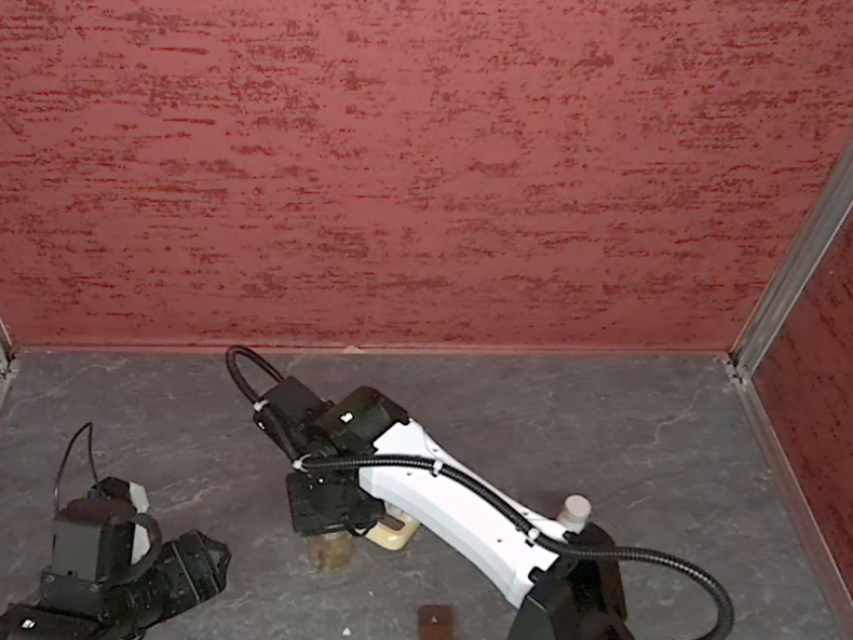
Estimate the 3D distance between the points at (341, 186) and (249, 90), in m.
0.171
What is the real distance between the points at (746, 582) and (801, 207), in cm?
51.1
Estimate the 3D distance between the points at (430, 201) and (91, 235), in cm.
47.8
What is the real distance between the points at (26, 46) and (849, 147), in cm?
100.3
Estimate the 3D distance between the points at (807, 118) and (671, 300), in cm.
30.3
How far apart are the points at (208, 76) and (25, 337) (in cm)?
56.6
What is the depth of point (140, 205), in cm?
106.1
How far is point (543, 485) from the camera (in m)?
1.085
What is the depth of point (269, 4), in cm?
85.3
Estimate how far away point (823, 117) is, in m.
0.963
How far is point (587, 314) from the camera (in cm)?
120.6
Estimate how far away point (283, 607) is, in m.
0.968
